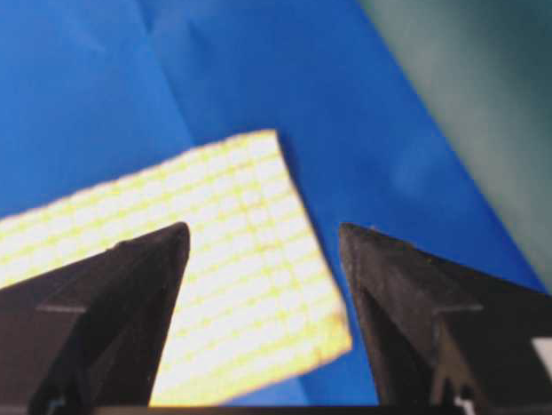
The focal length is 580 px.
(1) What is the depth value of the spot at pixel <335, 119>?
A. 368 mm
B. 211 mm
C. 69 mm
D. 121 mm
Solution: A
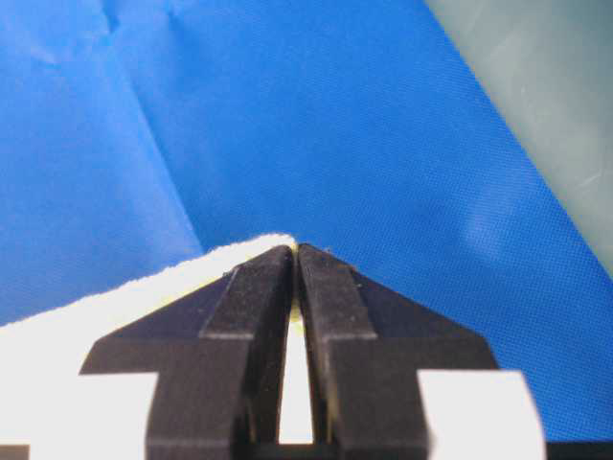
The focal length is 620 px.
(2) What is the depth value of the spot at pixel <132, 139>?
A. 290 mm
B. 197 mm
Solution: A
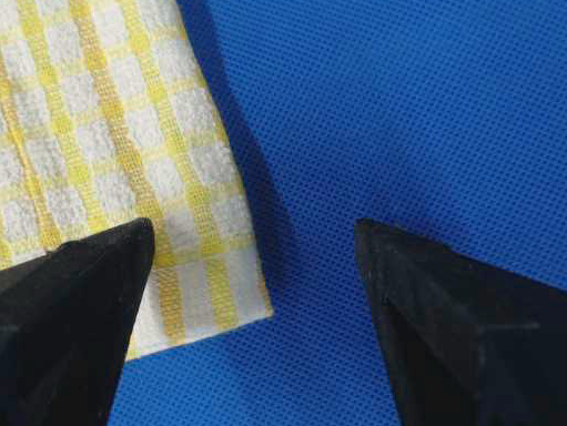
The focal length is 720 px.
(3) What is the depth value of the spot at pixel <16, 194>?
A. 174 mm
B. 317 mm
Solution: A
